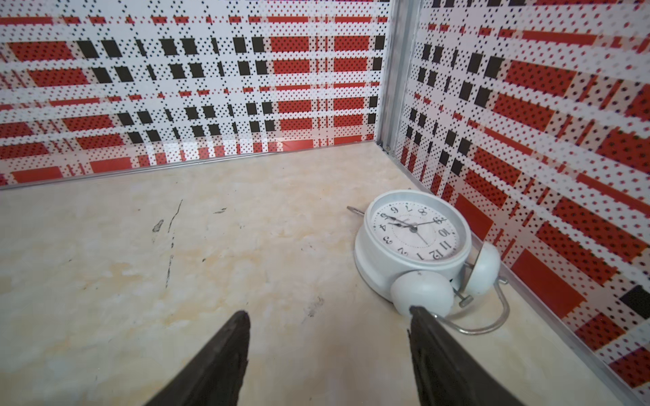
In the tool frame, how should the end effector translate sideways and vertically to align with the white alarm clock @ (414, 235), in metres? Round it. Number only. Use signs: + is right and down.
[0.09, 0.05]
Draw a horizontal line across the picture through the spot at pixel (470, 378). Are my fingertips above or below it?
above
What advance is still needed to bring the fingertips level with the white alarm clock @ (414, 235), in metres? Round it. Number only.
0.13
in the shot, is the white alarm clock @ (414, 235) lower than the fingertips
no
